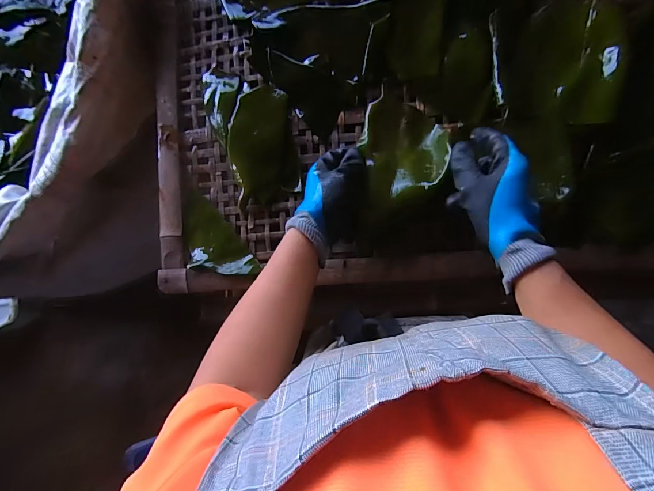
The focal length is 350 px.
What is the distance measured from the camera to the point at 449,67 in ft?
1.579

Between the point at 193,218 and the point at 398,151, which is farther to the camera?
the point at 193,218

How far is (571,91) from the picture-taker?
439 millimetres

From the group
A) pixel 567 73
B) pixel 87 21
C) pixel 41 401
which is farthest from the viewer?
pixel 41 401

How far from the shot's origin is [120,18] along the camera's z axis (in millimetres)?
523

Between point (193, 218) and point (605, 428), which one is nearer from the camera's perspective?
point (605, 428)

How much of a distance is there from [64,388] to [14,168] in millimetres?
1135

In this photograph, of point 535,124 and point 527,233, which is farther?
point 535,124

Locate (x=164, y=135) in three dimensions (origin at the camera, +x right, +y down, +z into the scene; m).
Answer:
(-0.249, -0.169, 0.534)

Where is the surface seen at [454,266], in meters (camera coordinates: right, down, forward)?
(0.175, 0.029, 0.475)

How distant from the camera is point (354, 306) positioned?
1.714 feet

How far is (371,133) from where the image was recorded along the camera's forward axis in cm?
47.9

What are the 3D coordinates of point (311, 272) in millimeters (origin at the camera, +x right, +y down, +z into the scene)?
(-18, 30, 393)

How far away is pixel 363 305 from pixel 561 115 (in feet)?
1.185

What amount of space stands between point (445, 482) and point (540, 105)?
18.69 inches

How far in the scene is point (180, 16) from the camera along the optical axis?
549mm

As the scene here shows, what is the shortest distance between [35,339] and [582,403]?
6.063 ft

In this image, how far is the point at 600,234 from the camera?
461 mm

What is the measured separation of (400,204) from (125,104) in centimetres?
50.7

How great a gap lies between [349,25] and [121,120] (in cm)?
42.5

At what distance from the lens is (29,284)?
0.697m

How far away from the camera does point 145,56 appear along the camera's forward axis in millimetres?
583

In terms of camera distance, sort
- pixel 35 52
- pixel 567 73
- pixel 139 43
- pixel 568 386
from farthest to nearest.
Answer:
pixel 35 52 > pixel 139 43 > pixel 567 73 > pixel 568 386
